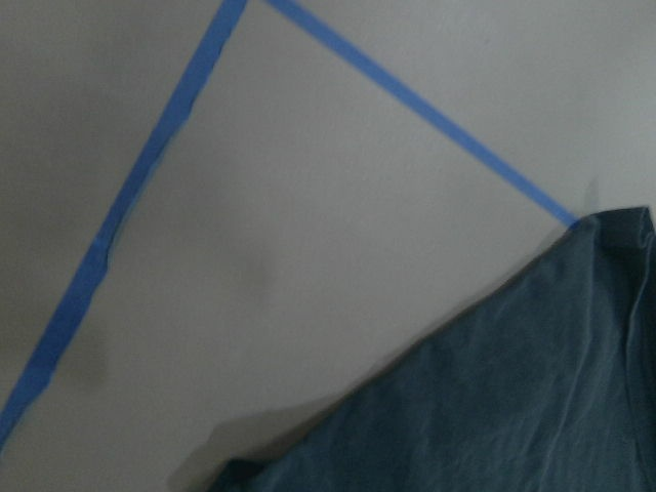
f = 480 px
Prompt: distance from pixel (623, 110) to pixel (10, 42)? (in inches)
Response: 14.8

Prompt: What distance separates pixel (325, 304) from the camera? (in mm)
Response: 233

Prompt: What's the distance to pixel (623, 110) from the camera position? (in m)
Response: 0.347

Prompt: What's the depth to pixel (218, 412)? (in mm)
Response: 208

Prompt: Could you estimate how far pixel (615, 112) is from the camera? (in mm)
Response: 342

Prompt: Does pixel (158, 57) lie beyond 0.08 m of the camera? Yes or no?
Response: yes

